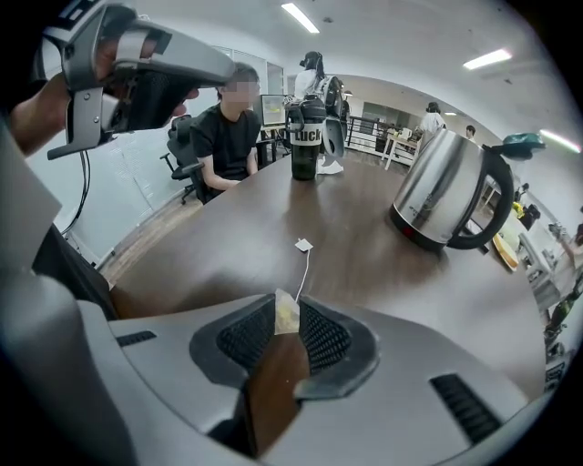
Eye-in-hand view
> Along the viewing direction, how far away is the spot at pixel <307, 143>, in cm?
29.8 centimetres
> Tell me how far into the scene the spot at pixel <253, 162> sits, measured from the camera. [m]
0.823 metres
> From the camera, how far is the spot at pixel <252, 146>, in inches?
30.0 inches
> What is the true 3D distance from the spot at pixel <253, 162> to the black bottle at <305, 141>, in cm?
63.9 centimetres
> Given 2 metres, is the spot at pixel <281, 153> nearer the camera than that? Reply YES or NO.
NO
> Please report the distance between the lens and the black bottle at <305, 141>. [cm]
29.5 centimetres
